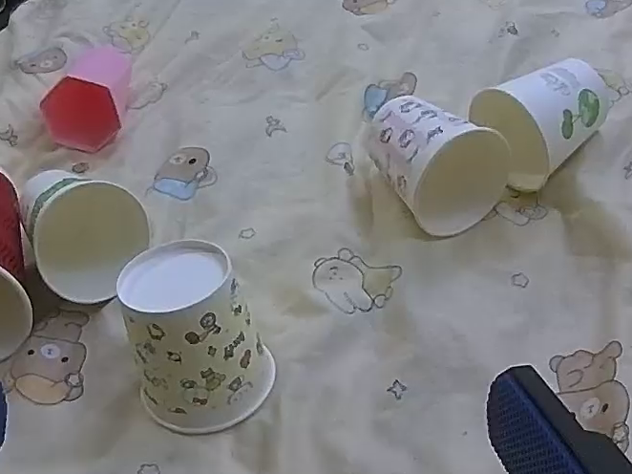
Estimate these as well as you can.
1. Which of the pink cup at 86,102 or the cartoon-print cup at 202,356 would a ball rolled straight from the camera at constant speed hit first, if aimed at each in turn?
the cartoon-print cup
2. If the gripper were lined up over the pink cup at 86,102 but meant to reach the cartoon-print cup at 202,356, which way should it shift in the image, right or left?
right
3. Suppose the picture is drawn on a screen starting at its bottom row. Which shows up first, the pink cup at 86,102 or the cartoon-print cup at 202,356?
the cartoon-print cup
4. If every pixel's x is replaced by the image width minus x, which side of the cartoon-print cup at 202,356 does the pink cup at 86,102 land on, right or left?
right
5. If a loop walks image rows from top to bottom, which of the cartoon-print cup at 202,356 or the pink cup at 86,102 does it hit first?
the pink cup
